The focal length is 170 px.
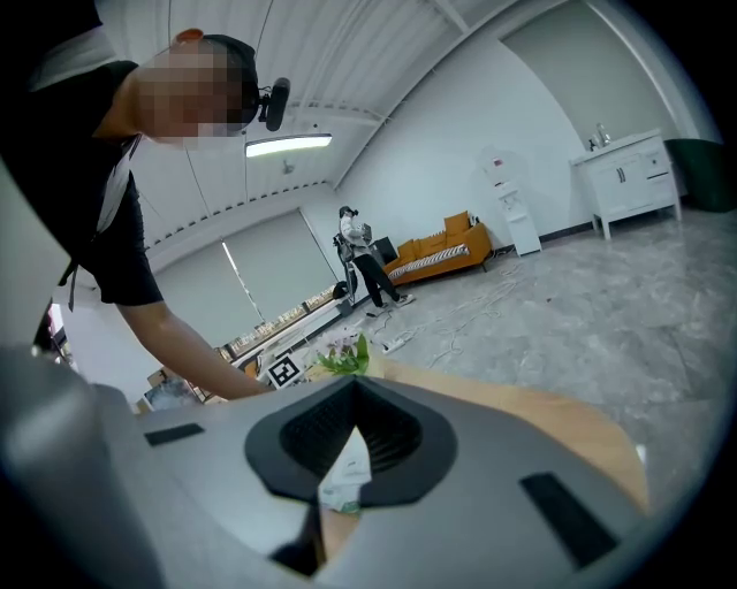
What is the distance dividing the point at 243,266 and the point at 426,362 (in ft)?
10.90

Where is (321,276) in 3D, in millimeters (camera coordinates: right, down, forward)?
(-799, -388, 3622)

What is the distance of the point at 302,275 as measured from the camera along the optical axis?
3.42 m

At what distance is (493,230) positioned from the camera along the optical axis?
1.96 metres

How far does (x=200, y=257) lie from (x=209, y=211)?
85.4 centimetres

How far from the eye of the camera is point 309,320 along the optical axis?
3.29m

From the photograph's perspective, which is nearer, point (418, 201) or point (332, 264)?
point (418, 201)

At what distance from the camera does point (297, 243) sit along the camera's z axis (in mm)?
3421

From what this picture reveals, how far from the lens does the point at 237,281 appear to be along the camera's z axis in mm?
2812

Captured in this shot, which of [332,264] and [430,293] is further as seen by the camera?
[332,264]

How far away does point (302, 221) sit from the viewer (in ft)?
11.51

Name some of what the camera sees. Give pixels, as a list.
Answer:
- pack (343, 477)

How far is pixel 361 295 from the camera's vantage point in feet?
12.46

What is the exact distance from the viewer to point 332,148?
254.6 cm

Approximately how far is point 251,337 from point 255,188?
2688mm

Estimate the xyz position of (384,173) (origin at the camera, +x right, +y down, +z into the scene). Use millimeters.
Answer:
(442, -2197, 2738)

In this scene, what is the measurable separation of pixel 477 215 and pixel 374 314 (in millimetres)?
2083
